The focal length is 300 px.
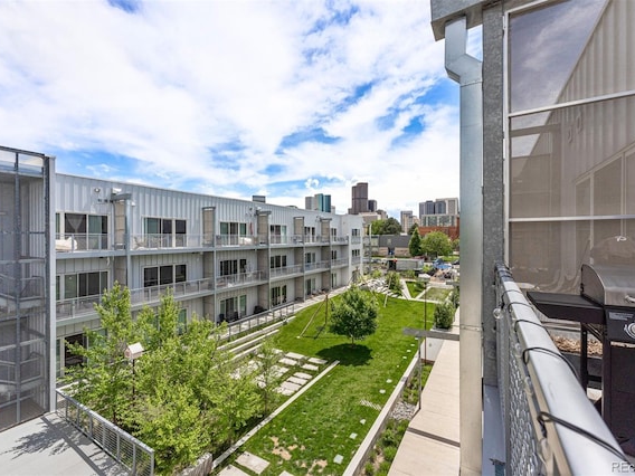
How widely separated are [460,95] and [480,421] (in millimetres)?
3163

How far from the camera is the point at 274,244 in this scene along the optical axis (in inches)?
832

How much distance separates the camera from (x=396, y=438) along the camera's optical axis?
28.5 ft

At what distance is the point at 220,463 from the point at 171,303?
176 inches

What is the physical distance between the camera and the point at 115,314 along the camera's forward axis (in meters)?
8.63

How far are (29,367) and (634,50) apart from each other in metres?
14.8

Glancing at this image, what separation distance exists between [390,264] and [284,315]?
26.8 m

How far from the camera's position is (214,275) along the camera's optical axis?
1653 centimetres

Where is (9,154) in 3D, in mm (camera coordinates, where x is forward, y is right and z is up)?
(9337, -9216, 2493)

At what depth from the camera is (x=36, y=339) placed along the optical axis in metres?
9.92

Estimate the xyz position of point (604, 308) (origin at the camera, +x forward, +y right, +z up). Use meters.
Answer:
(1.84, 1.79, -0.44)

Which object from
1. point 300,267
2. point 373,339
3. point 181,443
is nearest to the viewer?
point 181,443

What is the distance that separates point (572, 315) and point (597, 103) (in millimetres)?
1841

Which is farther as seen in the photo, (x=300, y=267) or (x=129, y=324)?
(x=300, y=267)

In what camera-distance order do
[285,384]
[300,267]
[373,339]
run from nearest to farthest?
[285,384] → [373,339] → [300,267]

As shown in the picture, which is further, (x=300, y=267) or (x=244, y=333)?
(x=300, y=267)

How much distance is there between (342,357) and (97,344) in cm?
953

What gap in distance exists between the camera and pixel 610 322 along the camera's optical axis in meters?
1.78

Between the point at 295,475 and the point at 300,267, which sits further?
the point at 300,267

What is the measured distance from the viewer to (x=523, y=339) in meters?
0.95

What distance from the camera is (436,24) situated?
10.4ft

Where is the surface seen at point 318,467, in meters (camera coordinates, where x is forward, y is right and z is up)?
(7.49, 0.03, -5.69)

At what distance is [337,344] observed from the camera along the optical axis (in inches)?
614
